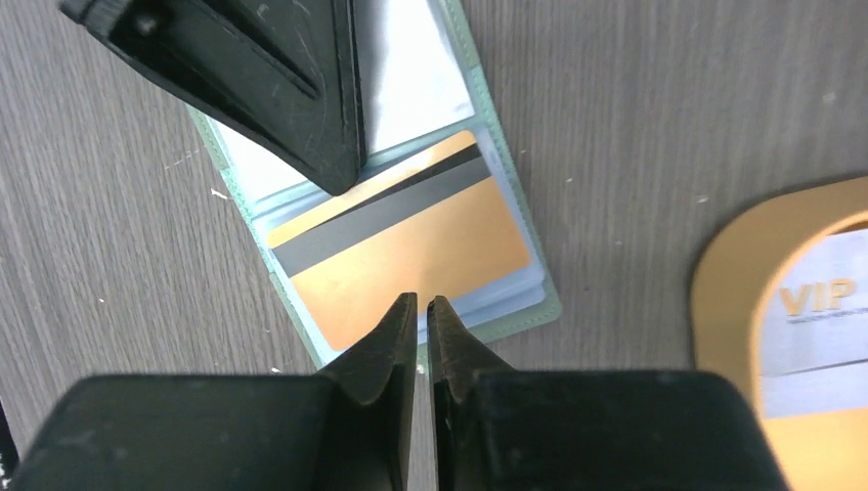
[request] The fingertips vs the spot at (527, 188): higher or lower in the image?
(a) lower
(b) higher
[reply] (a)
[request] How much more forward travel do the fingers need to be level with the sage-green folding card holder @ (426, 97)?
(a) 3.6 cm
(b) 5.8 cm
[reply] (b)
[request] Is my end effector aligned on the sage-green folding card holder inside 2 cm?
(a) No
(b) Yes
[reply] (a)
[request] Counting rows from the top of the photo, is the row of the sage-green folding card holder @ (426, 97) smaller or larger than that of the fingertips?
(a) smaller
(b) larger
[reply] (a)
